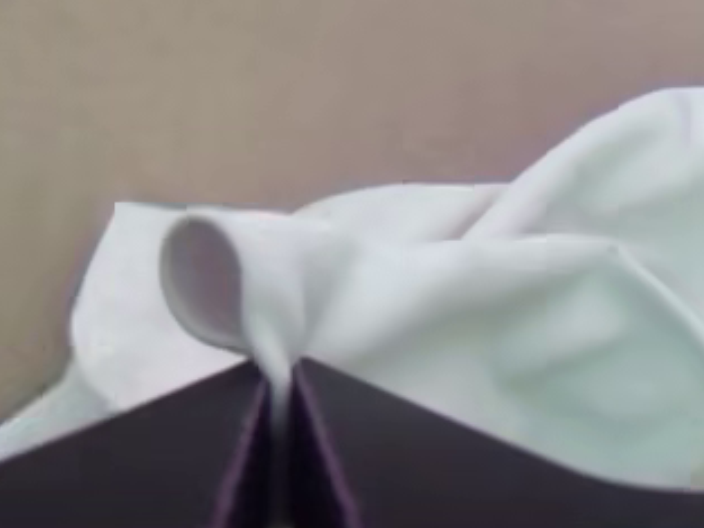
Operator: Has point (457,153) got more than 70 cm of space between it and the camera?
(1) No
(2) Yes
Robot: (1)
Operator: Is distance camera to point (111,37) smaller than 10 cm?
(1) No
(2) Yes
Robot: (1)
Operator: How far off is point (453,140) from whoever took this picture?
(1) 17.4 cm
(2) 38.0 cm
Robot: (2)
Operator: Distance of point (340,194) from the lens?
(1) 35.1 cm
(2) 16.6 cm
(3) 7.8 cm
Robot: (1)
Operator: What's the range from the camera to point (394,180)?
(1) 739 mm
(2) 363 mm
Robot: (2)
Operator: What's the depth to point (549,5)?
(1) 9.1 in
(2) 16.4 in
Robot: (2)
